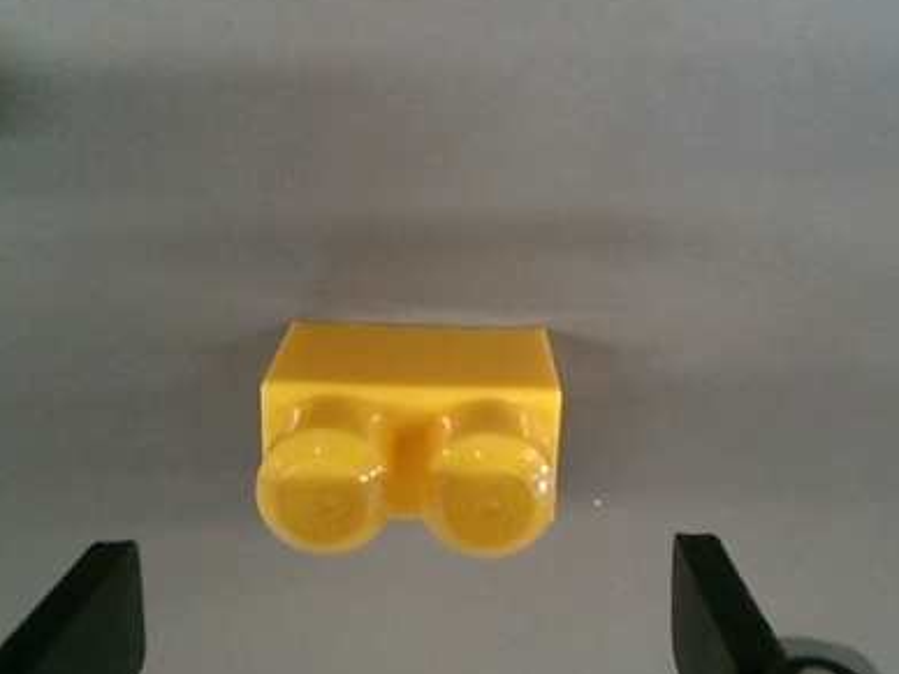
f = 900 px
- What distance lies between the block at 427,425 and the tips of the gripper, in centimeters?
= 3
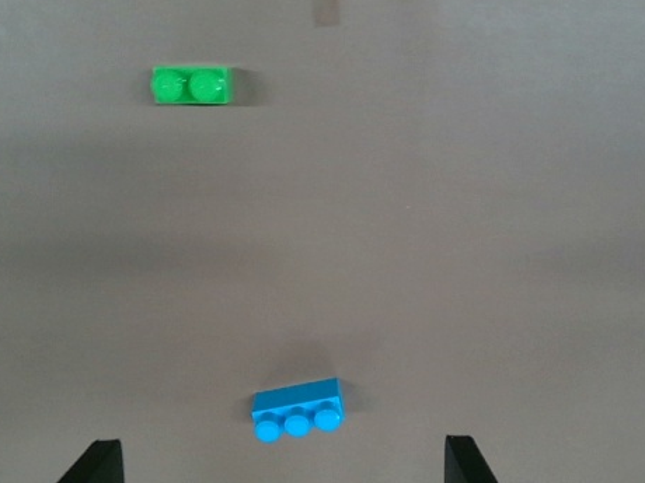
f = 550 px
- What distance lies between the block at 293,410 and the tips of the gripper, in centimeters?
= 42
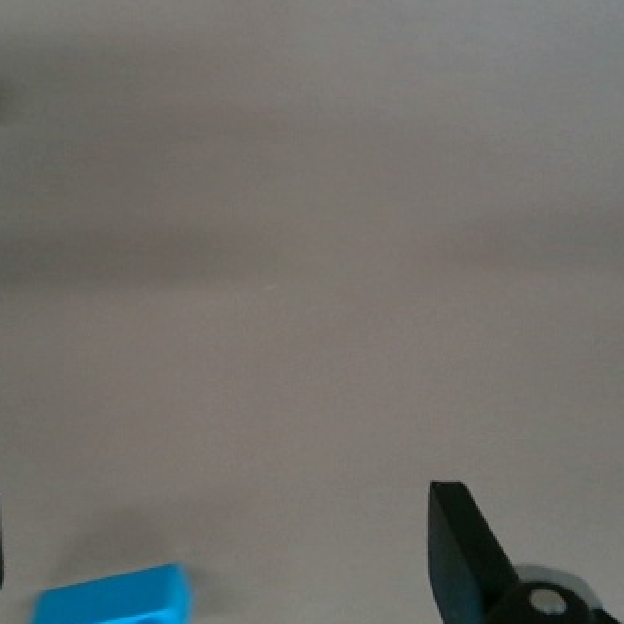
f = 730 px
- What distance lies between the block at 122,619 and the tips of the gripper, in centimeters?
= 35
